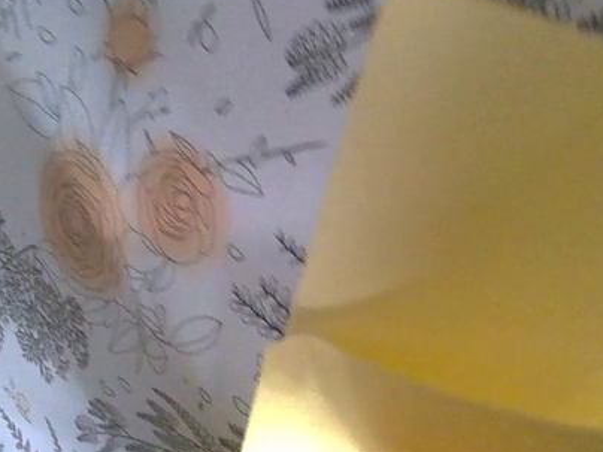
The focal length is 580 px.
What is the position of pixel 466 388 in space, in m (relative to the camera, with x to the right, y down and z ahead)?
(0.026, 0.026, 0.089)

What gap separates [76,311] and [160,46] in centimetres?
8.5

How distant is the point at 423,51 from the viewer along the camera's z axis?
0.088 m

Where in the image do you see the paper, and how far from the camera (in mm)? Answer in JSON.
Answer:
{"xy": [557, 254], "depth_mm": 78}

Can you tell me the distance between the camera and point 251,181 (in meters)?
0.118

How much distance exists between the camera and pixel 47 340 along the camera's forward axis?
18.9 cm

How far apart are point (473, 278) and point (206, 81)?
0.067 metres

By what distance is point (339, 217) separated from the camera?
0.103m

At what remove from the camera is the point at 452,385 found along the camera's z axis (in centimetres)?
9.1

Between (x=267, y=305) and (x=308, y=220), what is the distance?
0.022 metres

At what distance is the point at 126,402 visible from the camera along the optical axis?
16.6 centimetres

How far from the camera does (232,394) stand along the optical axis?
0.442 ft

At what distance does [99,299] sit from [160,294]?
29 mm

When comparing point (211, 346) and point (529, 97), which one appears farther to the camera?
point (211, 346)

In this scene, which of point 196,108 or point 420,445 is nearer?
point 420,445

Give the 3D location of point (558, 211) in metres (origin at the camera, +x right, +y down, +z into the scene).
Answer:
(0.035, -0.002, 0.077)

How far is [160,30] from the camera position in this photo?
0.415 feet

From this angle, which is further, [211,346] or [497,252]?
[211,346]
